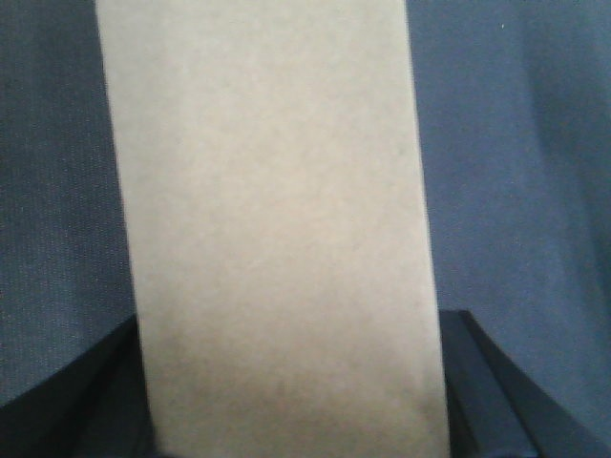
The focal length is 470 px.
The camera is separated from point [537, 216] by 0.387 metres.
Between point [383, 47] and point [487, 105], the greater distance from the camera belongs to point [487, 105].
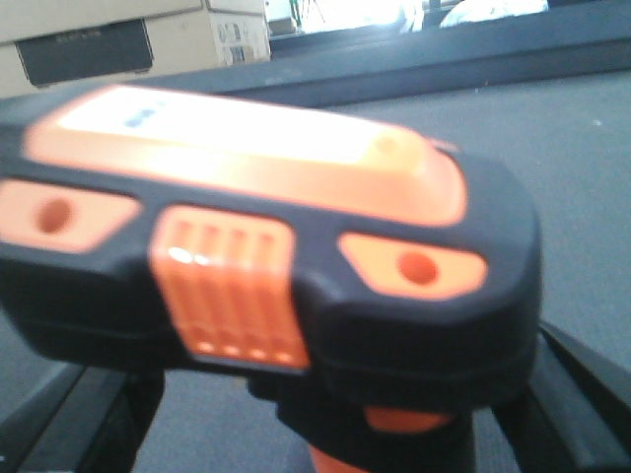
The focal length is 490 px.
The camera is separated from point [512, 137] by 0.508 metres.
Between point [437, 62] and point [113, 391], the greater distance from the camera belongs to point [437, 62].
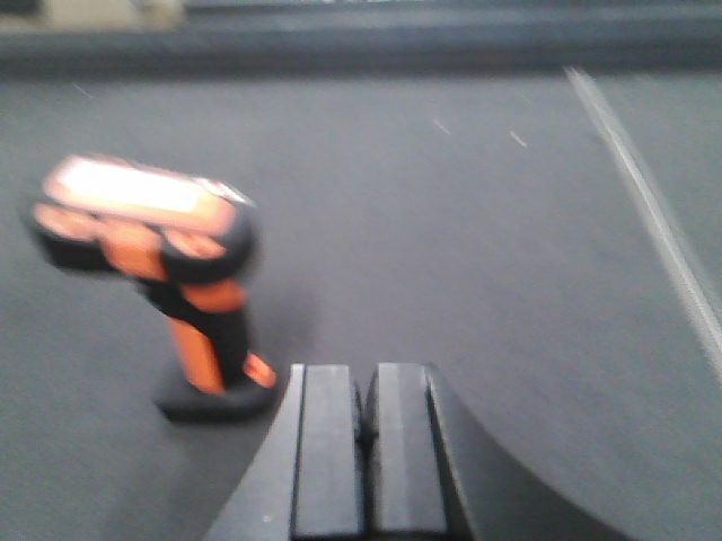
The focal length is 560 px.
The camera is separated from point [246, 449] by 0.360 metres.
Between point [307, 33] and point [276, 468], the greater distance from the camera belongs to point [307, 33].
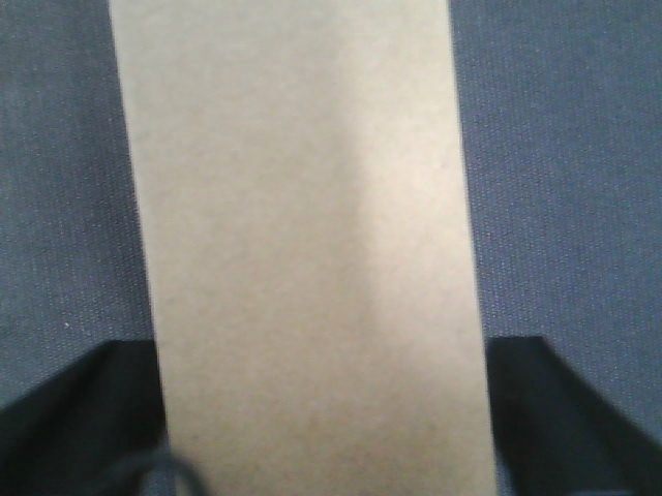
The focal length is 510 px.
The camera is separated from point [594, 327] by 0.236 metres.
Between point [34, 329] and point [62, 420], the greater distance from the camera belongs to point [34, 329].
